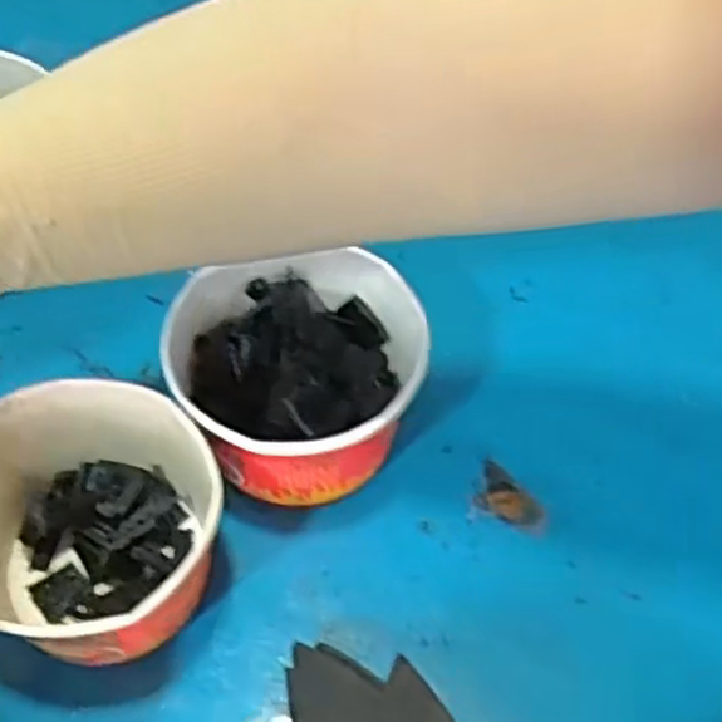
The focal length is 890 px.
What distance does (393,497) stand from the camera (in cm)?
45.9

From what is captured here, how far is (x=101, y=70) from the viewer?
0.283 metres

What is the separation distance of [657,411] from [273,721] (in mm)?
270

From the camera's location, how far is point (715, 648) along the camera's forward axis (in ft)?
1.373

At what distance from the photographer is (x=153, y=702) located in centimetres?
39.6

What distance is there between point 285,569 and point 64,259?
198 millimetres

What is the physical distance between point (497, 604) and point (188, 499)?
16.1cm

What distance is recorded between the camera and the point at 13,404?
389 millimetres

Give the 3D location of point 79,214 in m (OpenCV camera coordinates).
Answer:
(-0.090, -0.046, 0.287)

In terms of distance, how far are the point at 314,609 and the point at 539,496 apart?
0.436ft

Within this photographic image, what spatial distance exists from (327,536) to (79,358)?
0.175 m

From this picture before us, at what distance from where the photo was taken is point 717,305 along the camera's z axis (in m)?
0.537

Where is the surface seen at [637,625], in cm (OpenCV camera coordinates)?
(13.3, 12.9, 42.6)

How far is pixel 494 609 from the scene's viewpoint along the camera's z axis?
1.408ft

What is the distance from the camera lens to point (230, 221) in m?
0.298

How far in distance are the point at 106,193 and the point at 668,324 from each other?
1.189 feet

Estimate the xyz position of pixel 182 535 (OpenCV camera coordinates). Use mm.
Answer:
(-89, 88, 434)

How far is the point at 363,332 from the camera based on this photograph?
455 millimetres
